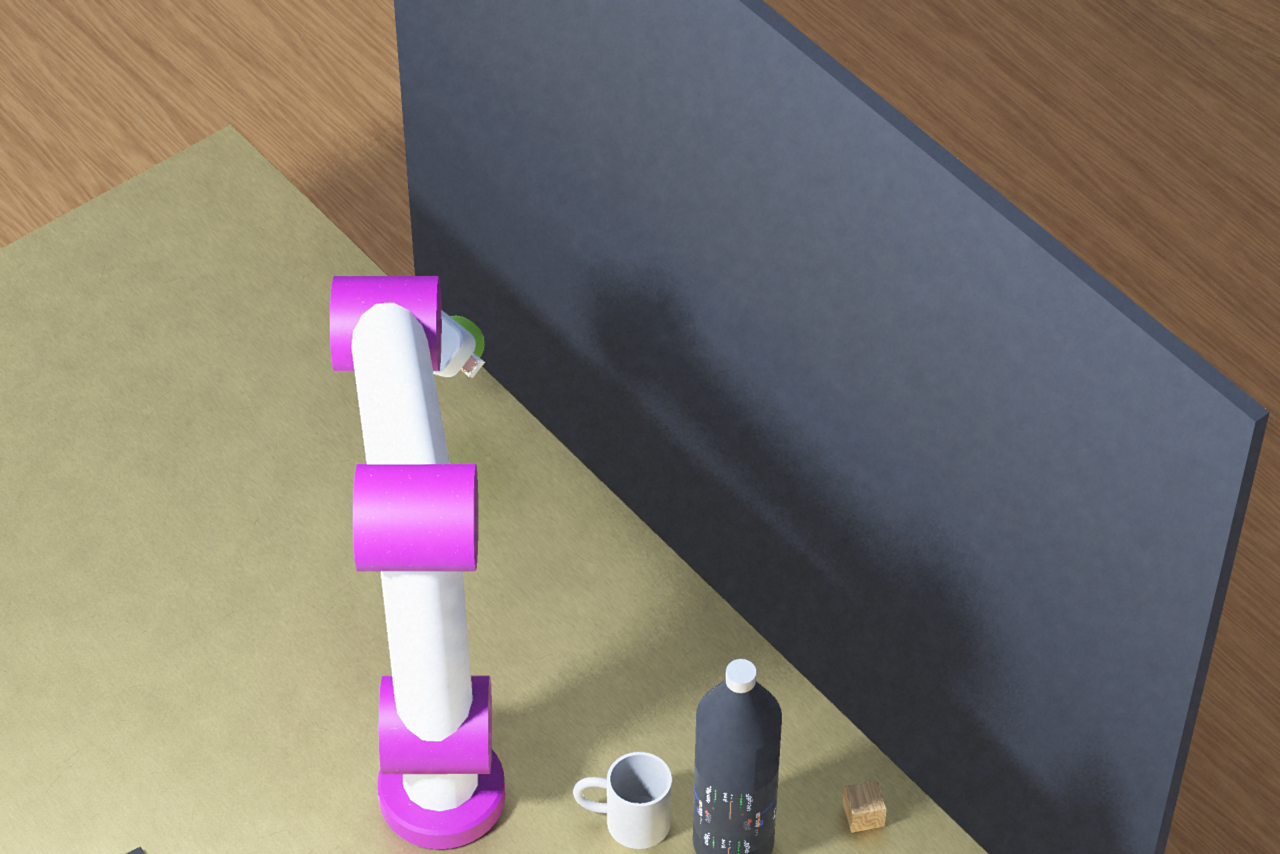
The depth of the bottle at column 736, row 765 is 3.2 meters.
The block at column 864, row 806 appears at a camera distance of 3.4 meters.
The surface at column 316, row 320 and the surface at column 617, row 765 differ in depth, and the closer of them is the surface at column 617, row 765.
The mug at column 633, row 799 has a depth from the camera of 3.5 meters.
The distance from the block at column 864, row 806 to the surface at column 387, row 537 is 0.7 meters.
